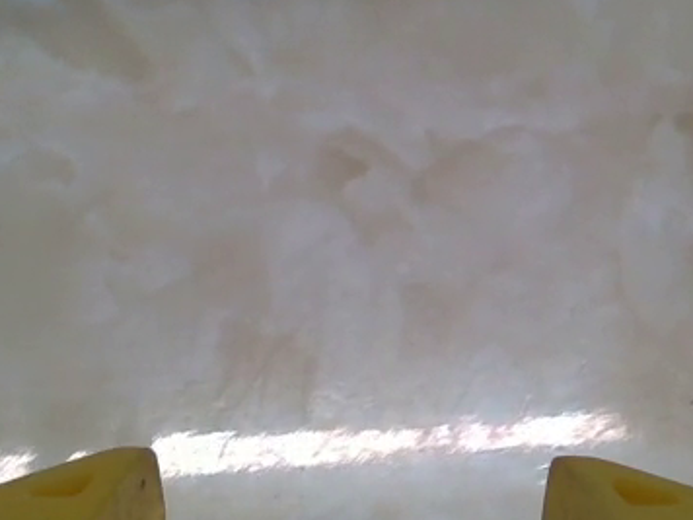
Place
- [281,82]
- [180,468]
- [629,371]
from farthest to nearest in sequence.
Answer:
[629,371] > [180,468] > [281,82]

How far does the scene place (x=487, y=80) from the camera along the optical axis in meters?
0.189

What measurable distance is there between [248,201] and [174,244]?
0.020 m

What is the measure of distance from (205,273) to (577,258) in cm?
9.9

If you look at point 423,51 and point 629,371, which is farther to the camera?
point 629,371

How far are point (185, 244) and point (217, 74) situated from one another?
4.1 cm

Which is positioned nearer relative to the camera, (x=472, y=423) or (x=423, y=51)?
(x=423, y=51)

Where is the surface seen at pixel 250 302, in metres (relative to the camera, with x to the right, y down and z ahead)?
(-0.024, 0.010, 0.192)

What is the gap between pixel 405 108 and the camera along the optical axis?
18.7 cm

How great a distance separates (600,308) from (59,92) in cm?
15.1

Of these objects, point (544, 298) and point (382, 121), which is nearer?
point (382, 121)

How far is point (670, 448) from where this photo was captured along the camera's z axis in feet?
0.761

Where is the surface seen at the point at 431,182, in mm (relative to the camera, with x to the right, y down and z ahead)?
(21, -20, 193)

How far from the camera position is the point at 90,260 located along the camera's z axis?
181 millimetres

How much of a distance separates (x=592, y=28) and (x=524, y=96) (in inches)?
0.97

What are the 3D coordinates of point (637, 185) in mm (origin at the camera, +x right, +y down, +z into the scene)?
(79, -20, 206)

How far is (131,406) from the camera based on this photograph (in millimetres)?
193

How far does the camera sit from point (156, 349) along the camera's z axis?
191mm

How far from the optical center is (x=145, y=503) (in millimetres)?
89

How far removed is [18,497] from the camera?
79 mm

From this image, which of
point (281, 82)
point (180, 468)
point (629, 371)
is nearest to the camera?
point (281, 82)

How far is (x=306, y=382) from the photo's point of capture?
201 mm

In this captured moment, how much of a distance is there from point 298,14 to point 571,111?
75mm
